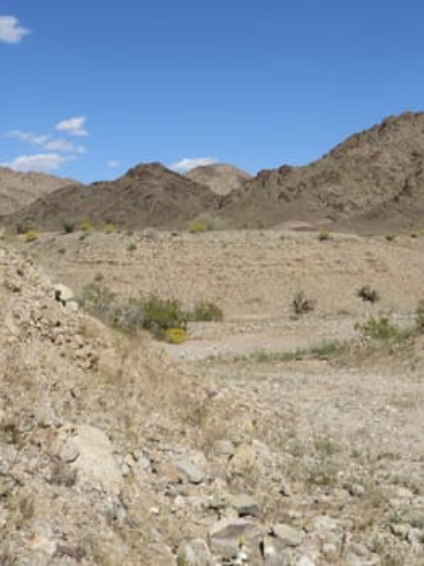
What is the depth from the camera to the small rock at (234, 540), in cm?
518.0
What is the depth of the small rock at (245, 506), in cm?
563.3
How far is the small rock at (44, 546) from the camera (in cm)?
423.4
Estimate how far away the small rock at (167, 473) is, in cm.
593.0
